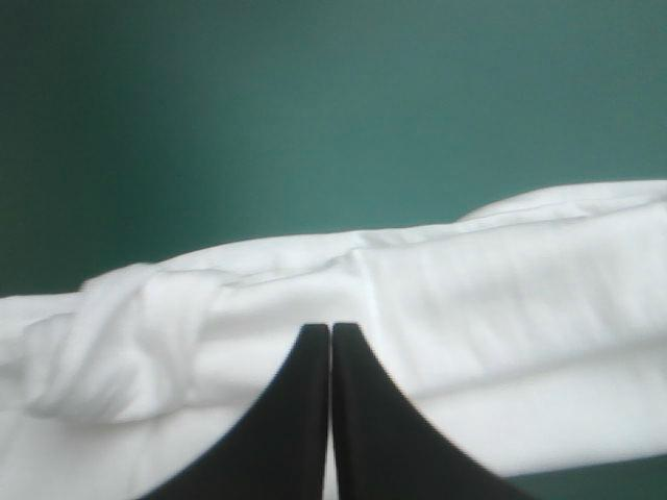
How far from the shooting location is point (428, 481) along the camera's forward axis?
61 mm

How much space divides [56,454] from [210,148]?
15.6cm

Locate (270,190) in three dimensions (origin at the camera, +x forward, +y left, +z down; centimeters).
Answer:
(26.2, 3.0, -1.7)

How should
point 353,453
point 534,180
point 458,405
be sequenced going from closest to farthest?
point 353,453 < point 458,405 < point 534,180

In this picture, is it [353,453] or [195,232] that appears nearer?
[353,453]

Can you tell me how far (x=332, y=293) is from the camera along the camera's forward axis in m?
0.226

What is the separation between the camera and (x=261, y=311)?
22.4cm

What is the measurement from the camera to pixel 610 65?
11.26 inches

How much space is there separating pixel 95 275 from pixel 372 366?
19.5cm

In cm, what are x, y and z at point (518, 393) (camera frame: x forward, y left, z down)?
(22.5, -8.2, 7.3)

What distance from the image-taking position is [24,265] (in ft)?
0.816

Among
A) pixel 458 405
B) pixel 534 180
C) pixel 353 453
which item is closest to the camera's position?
pixel 353 453

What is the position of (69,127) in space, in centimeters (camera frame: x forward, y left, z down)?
(26.6, 13.3, -5.0)

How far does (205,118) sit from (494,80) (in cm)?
15.6

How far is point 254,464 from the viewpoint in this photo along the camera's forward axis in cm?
6.5

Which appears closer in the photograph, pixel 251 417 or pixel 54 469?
pixel 251 417

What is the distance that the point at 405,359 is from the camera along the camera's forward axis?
0.725ft

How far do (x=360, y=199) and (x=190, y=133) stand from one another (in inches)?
3.71

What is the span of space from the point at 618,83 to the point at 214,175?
223 mm

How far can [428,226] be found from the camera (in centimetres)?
25.9

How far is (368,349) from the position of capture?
0.102 meters

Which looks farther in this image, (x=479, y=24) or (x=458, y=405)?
(x=479, y=24)

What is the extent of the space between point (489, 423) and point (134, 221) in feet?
0.619
